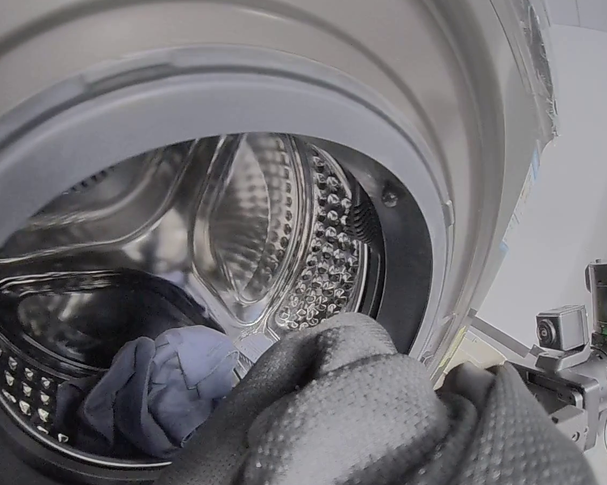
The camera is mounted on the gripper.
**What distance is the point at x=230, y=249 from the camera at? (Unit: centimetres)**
About 42.0 cm from the camera.

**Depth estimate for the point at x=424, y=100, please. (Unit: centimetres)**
It's roughly 11.8 cm from the lens.

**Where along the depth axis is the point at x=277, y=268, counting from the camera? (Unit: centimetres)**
It's 50.3 cm away.

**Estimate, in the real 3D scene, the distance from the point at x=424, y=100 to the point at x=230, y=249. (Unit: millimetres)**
Best guess: 353 mm.

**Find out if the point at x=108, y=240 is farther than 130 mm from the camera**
yes

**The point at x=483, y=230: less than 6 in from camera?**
no

